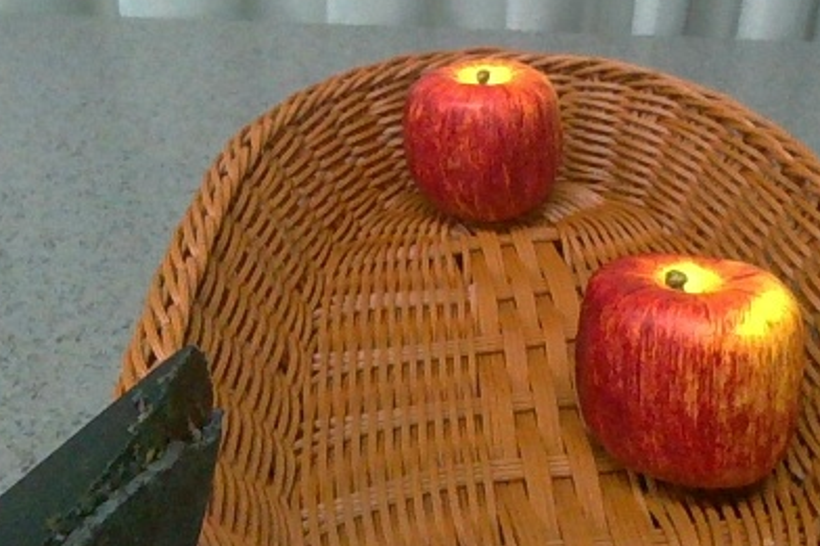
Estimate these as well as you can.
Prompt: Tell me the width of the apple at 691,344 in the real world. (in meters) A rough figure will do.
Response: I'd put it at 0.07 m.

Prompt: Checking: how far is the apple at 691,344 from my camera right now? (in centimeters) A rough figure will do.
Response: Somewhere near 23 cm.

